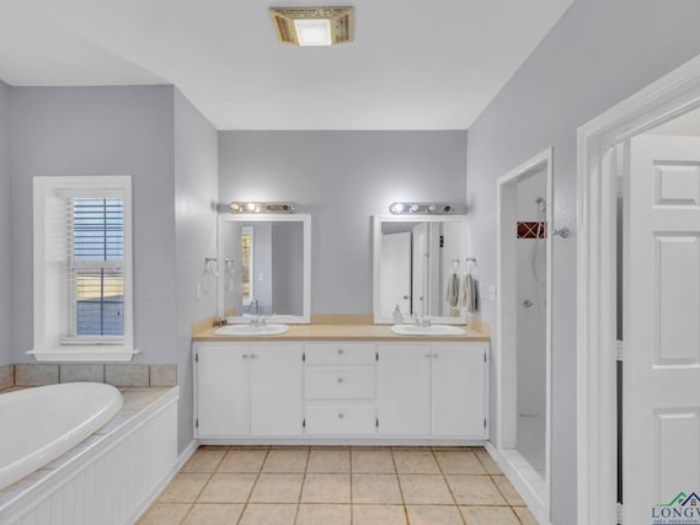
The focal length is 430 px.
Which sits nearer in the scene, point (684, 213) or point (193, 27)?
point (684, 213)

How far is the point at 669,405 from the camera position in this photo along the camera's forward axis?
1703mm

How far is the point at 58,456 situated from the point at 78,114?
2152 mm

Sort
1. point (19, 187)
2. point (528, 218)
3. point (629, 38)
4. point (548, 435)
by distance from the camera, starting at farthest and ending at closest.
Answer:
1. point (528, 218)
2. point (19, 187)
3. point (548, 435)
4. point (629, 38)

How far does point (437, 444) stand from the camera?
129 inches

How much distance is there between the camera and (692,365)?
1.72m

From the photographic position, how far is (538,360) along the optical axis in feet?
12.4

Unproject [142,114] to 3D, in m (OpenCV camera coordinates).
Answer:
(-1.38, -0.98, 2.82)

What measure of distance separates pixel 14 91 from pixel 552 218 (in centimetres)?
342

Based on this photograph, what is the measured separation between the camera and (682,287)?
1699 millimetres

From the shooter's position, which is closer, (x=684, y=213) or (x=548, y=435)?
(x=684, y=213)

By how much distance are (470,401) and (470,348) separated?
398mm

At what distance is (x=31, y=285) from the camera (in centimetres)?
279

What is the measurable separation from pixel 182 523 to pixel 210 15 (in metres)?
2.63

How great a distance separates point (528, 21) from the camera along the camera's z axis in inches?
82.4

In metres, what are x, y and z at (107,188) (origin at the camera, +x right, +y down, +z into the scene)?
(-1.62, -0.49, 2.84)

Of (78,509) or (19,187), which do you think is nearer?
(78,509)

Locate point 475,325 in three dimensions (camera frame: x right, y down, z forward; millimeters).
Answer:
(1020, 511, 3506)

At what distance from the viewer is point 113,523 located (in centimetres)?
210

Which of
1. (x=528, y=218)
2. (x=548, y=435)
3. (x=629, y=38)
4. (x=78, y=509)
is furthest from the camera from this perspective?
(x=528, y=218)

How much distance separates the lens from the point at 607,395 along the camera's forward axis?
5.79 feet

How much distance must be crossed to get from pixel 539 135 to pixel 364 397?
213cm

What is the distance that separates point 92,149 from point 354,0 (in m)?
1.98
